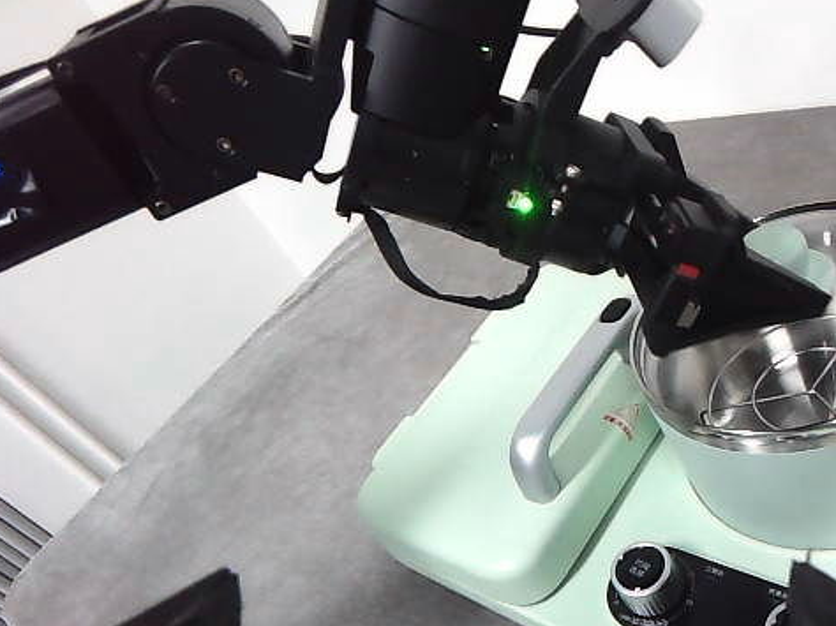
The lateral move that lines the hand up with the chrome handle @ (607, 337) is 2.1 in right.
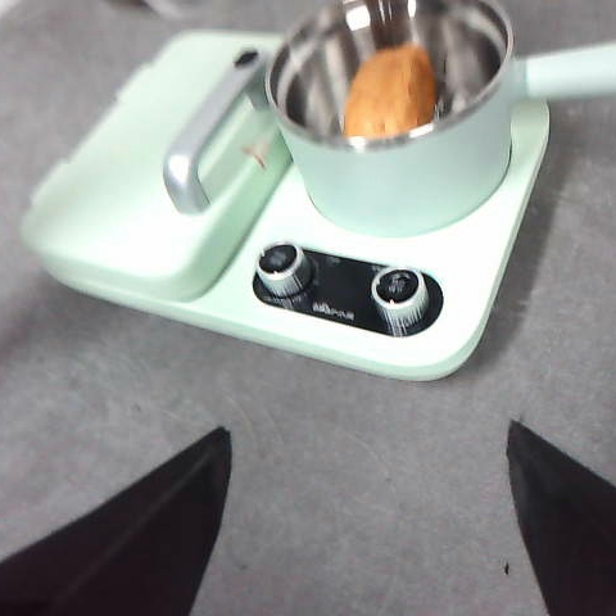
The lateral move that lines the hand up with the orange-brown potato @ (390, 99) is 0.6 in right.
